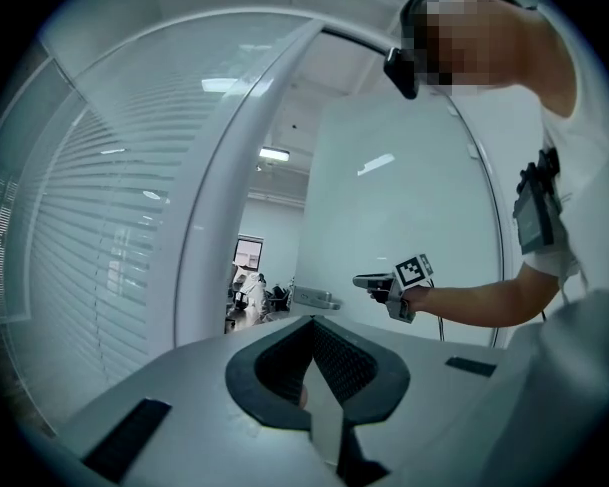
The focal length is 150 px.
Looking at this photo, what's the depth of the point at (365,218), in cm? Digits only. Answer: 59.4
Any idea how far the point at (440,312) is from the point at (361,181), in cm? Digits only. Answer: 57.7
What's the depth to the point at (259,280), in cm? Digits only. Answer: 244.0
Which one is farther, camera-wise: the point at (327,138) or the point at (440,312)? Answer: point at (327,138)
